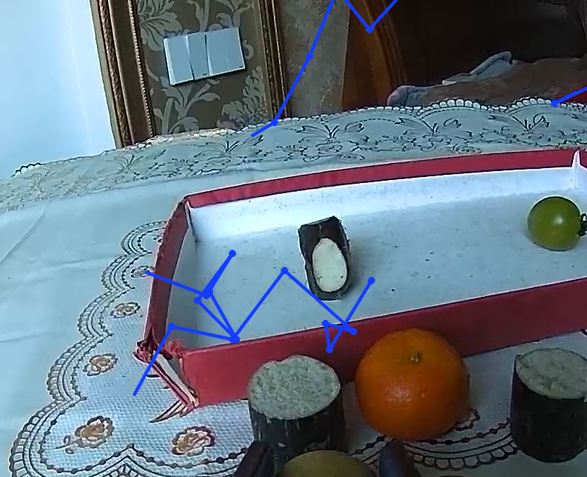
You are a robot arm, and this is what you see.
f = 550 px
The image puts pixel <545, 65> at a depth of 167.5 cm.
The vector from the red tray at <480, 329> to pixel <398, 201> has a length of 18.2 cm.
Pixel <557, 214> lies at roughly 30.2 cm from the camera.
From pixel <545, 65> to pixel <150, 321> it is 181.5 cm.
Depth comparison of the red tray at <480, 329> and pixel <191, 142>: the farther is pixel <191, 142>.
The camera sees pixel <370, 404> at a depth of 18.9 cm.
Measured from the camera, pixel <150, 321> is 23.0 cm away.
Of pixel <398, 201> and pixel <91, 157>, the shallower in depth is pixel <398, 201>.
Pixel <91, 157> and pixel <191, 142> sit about 14.1 cm from each other.
